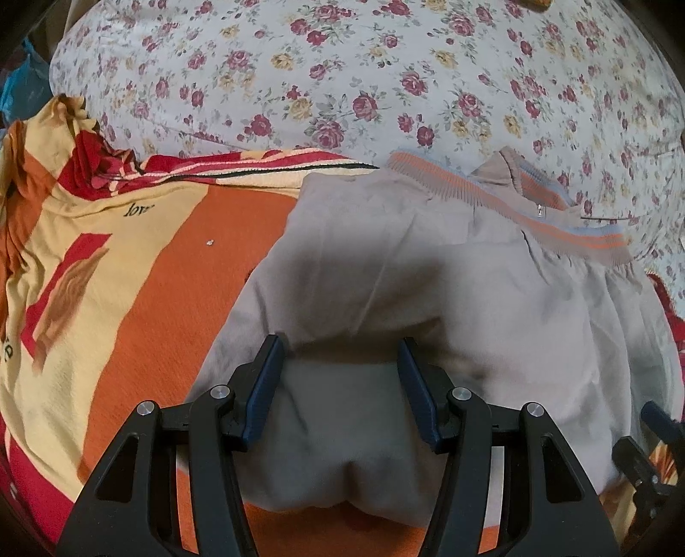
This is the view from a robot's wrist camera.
Let me know the depth of pixel (215,165). Use a full sentence.
Answer: The camera sees pixel (215,165) at a depth of 24.2 cm.
Estimate the distance from the camera to pixel (414,291). Use a full sentence.
Answer: The camera sees pixel (414,291) at a depth of 12.1 cm.
What's the camera's distance to pixel (438,294)? Use a full sentence.
Answer: From the lens, pixel (438,294) is about 12.1 cm away.
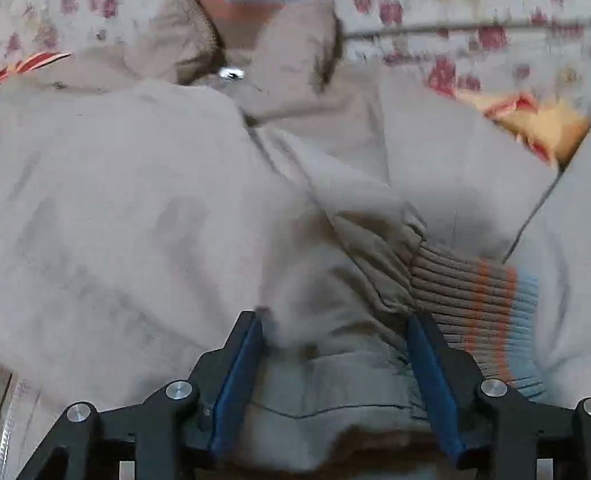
Let me know the depth of pixel (311,38). Use a full sentence.
Answer: The camera sees pixel (311,38) at a depth of 19.7 cm.
Estimate the distance from the camera to pixel (456,297). Use a full sentence.
Answer: The camera sees pixel (456,297) at a depth of 11.2 cm.
What's the camera's distance to pixel (327,334)? Use a full sentence.
Answer: From the lens, pixel (327,334) is about 10.5 cm away.
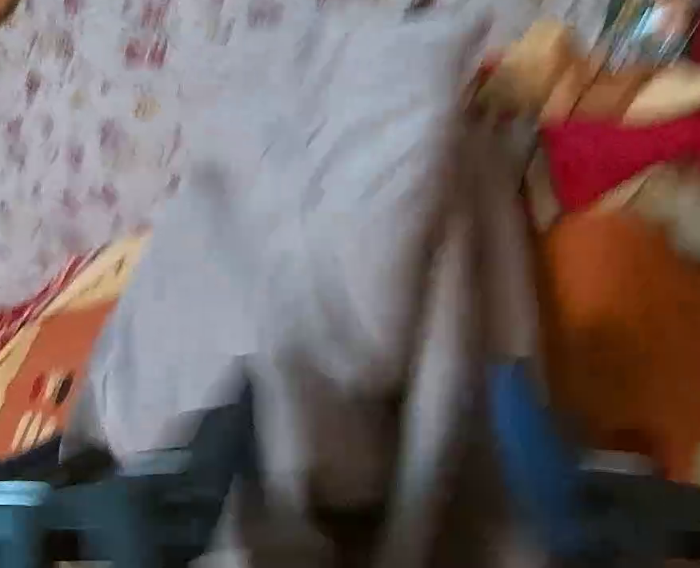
Let me know the depth of pixel (567,498). Use a full sentence.
Answer: The camera sees pixel (567,498) at a depth of 6.7 cm.
Estimate the distance from the camera to pixel (225,1). Use a full sentence.
Answer: The camera sees pixel (225,1) at a depth of 33.3 cm.
What's the camera's distance to pixel (510,36)? Use a full sentence.
Answer: From the lens, pixel (510,36) is about 29.1 cm away.
